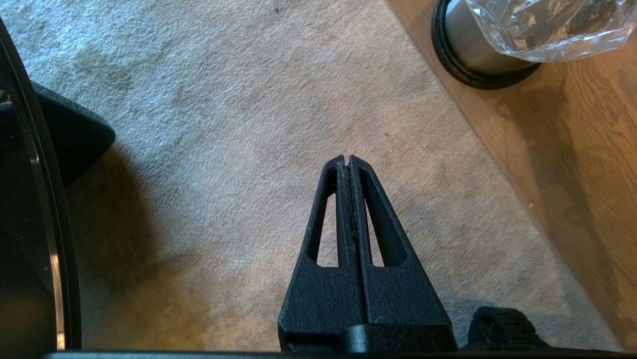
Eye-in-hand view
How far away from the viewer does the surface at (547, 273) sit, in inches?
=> The camera is 25.2 inches from the surface at (547, 273).
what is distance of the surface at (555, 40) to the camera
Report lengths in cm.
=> The depth is 33.8 centimetres.
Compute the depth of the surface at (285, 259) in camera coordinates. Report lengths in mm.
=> It's roughly 636 millimetres from the lens.
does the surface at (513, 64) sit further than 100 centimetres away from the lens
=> No
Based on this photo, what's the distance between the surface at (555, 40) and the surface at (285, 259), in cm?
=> Around 52.3 centimetres.
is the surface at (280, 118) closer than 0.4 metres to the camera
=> No
